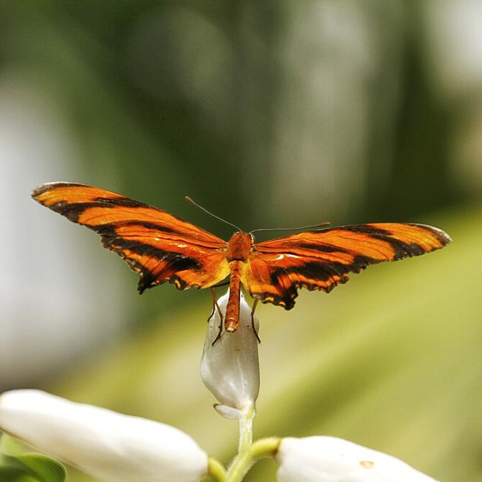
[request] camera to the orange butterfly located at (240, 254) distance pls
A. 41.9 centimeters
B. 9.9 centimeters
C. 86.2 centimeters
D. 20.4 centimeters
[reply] D.
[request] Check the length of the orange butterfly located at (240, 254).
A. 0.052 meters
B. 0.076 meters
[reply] B.
